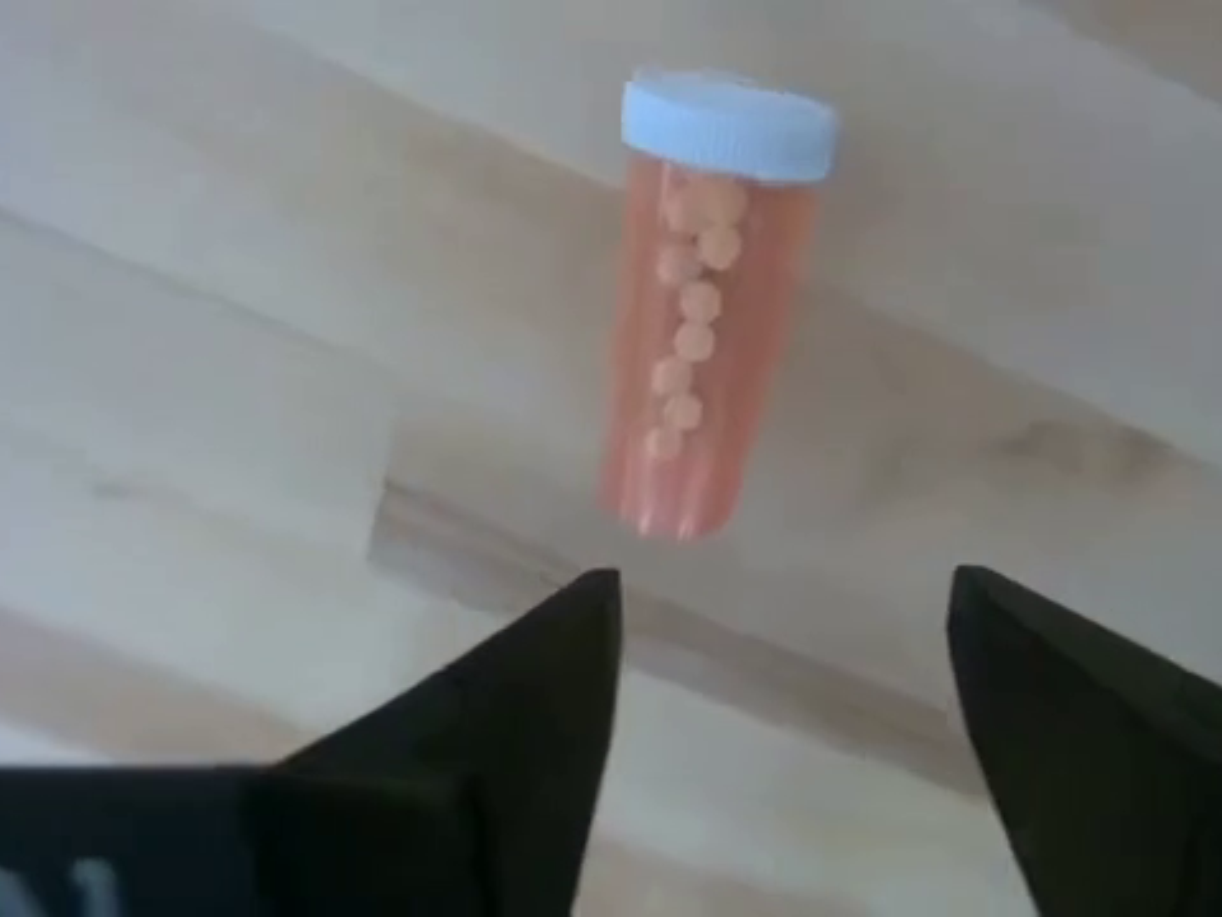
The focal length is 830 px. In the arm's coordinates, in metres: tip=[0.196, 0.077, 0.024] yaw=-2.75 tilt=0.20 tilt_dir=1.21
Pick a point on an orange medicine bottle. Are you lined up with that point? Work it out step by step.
Orange medicine bottle: pixel (703, 306)
Going straight down, the gripper lands at: (802, 461)
Offset right in the image ≈ -0.015 m
Offset up in the image ≈ 0.032 m
Image right, in the arm's axes = (cos(yaw), sin(yaw)) = (cos(-2.75), sin(-2.75)) = (-0.924, -0.382)
Image up, in the arm's axes = (-sin(yaw), cos(yaw)) = (0.382, -0.924)
Move = offset right * image right + offset up * image up = -0.015 * (-0.924, -0.382) + 0.032 * (0.382, -0.924) = (0.026, -0.024) m
New position = tip + move = (0.196, 0.077) + (0.026, -0.024) = (0.222, 0.053) m
Distance to move = sqrt(0.026^2 + (-0.024)^2) = 0.035 m
Lined up (within 0.02 m)? 0.035 >= 0.02, so no
